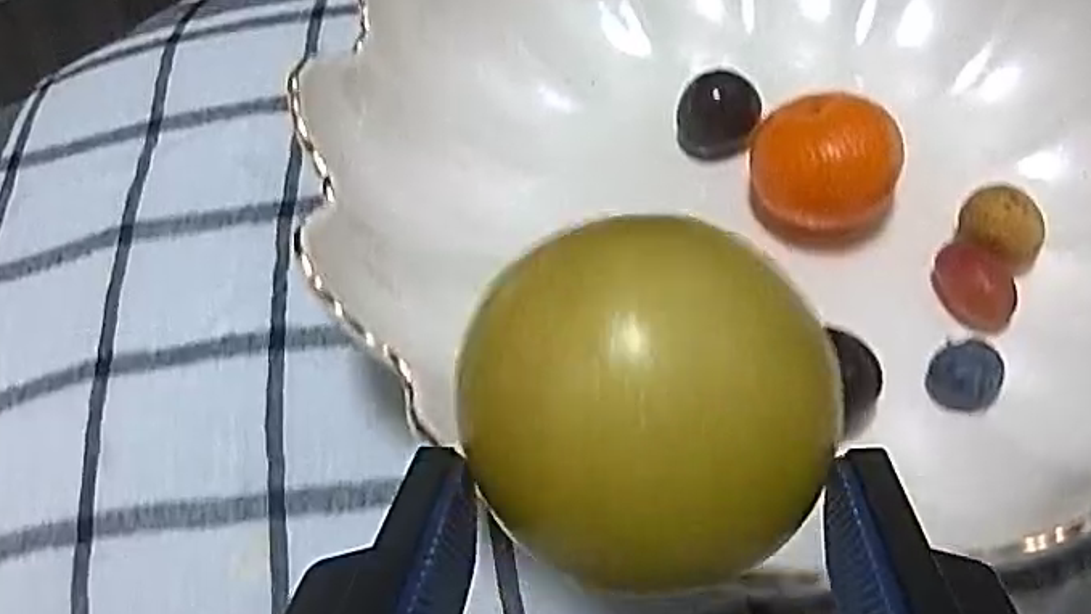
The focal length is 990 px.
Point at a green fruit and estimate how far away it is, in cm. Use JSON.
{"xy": [643, 397], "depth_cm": 9.7}
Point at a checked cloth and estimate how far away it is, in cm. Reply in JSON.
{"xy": [98, 288], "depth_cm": 29.3}
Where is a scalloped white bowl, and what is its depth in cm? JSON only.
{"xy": [498, 92], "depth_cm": 32.8}
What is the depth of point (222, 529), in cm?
24.4
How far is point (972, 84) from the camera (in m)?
0.345
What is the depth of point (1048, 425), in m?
0.255
